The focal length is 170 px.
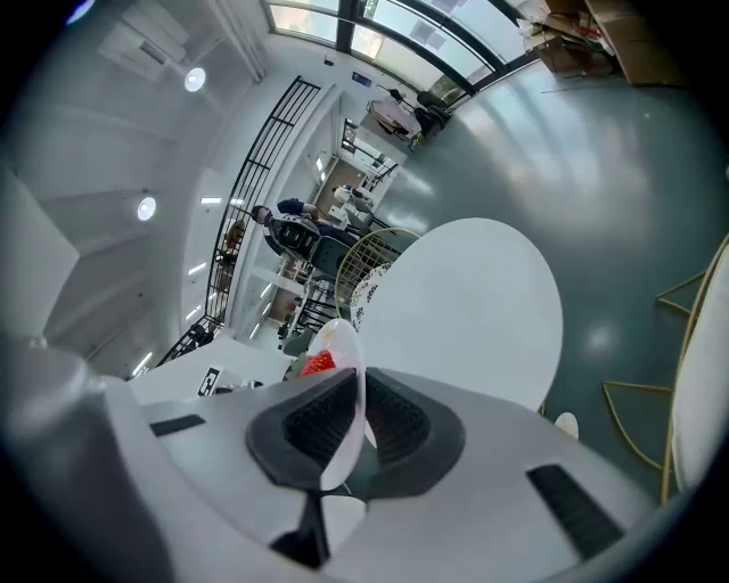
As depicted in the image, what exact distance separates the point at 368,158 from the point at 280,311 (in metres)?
7.072

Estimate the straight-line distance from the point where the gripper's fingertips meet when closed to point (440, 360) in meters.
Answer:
0.199

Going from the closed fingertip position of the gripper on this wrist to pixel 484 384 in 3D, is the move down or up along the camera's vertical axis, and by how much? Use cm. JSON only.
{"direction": "down", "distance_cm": 6.4}

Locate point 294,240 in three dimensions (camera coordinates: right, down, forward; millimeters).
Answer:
(-601, -406, 1394)

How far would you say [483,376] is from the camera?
174 millimetres

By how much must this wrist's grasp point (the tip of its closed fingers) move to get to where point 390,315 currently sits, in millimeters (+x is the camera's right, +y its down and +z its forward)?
(74, 20, 334)

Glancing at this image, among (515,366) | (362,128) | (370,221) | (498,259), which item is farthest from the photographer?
(362,128)

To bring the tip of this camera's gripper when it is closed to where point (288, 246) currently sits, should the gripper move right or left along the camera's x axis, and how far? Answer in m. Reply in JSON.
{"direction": "left", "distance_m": 0.649}

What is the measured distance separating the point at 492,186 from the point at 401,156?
4250mm

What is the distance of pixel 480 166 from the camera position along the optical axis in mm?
1272

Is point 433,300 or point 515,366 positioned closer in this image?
point 515,366

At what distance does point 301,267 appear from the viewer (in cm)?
493.3

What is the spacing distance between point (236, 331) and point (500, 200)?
276.44 inches

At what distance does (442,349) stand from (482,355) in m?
0.071

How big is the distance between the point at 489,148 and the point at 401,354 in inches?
82.79

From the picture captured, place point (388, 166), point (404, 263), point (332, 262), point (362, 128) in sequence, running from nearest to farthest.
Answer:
point (404, 263) < point (332, 262) < point (362, 128) < point (388, 166)

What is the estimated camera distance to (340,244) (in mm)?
1406

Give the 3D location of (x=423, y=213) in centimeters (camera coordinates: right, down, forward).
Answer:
(73.1, -92.8, 198.6)

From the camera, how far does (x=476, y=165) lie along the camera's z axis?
1327mm

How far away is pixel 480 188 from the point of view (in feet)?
3.957

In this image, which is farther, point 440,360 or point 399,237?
point 399,237

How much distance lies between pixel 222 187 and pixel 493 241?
581.6cm

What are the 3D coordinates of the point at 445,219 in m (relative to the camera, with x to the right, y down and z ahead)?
(0.798, -0.675, 1.531)

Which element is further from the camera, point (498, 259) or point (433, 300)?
point (433, 300)

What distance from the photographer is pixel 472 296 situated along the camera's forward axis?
9.61 inches

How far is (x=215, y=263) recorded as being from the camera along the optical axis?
4.307 metres

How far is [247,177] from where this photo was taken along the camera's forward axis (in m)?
3.535
